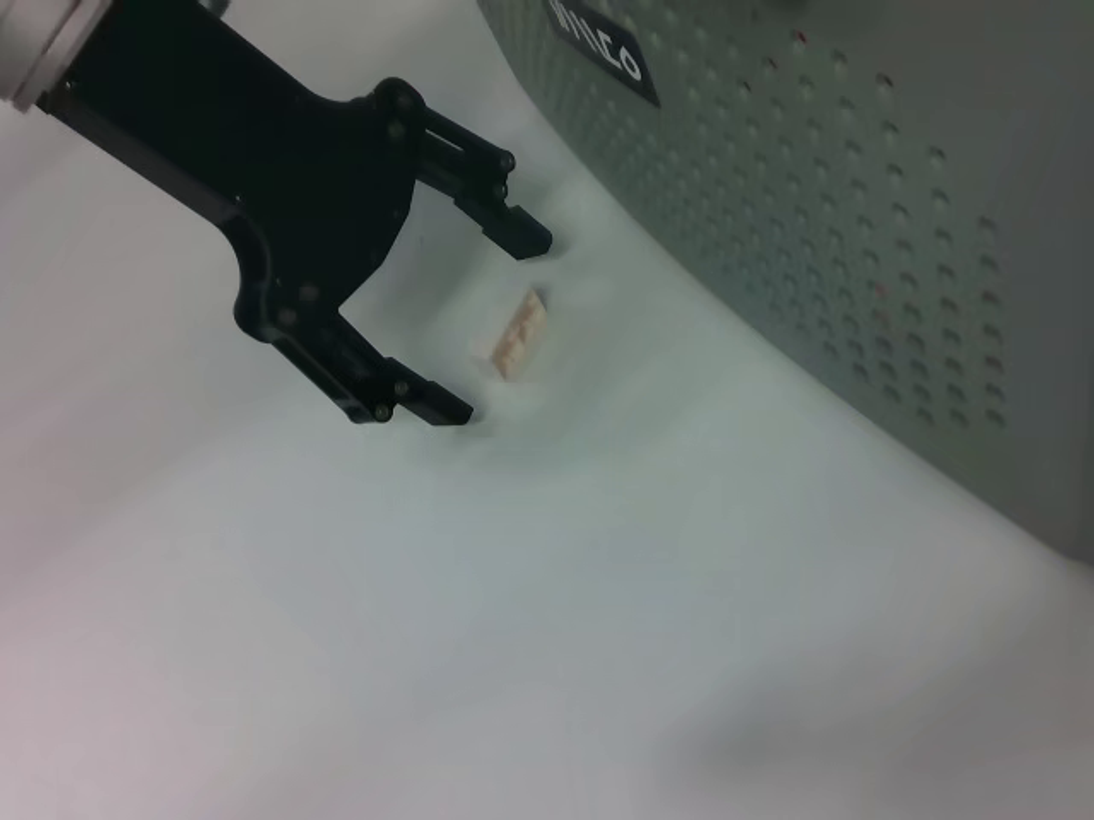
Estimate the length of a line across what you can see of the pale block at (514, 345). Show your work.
Real size ≈ 3.1 cm
Edge pixels: (499, 372), (541, 298)
Size in pixels = √((541 − 499)² + (372 − 298)²) = 85 px
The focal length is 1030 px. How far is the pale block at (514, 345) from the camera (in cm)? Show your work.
Depth = focal length × real size ÷ size in pixels = 1030 × 3.1 ÷ 85 = 37.6 cm
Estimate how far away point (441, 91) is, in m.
0.451
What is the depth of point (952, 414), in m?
0.236
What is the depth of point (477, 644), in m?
0.304
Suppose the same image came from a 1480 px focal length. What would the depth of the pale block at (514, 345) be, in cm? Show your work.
Depth = focal length × real size ÷ size in pixels = 1480 × 3.1 ÷ 85 = 54.0 cm
